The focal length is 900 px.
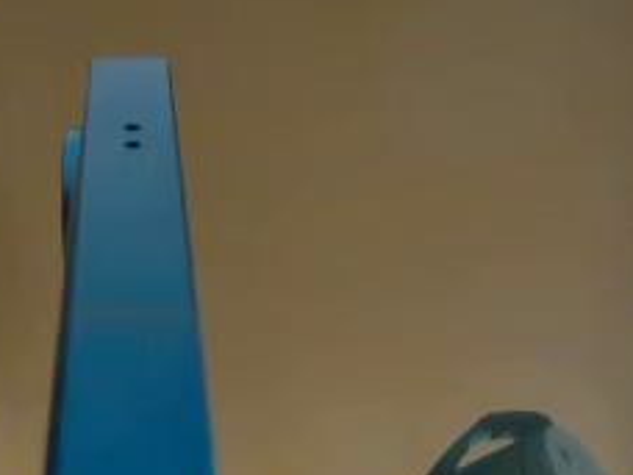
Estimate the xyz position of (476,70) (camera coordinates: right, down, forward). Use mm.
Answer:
(153, -164, 961)

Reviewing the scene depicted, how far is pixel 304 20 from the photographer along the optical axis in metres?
0.935

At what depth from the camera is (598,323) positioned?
3.270 feet

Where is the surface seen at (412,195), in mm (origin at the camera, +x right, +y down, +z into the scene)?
(92, -41, 961)

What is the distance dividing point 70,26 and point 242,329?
0.360 meters

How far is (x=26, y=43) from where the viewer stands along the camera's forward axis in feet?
2.983

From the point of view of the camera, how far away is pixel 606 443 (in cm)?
100.7

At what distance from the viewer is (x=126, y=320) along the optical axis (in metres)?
0.098

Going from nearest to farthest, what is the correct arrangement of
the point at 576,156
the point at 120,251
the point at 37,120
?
1. the point at 120,251
2. the point at 37,120
3. the point at 576,156

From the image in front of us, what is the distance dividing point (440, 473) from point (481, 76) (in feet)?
2.325

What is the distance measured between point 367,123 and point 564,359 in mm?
320

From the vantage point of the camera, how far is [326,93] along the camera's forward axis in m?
0.942

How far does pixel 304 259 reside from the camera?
0.951 m

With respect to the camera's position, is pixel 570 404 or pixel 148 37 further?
pixel 570 404

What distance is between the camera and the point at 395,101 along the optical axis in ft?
3.123

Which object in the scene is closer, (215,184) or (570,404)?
(215,184)

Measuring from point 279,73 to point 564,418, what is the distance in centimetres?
46.7

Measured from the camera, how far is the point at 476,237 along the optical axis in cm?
97.3

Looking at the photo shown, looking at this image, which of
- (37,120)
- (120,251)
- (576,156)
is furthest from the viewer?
(576,156)

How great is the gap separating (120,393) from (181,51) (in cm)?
86.6

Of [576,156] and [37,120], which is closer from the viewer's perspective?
[37,120]

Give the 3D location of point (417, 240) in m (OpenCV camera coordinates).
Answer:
(0.099, 0.004, 0.965)
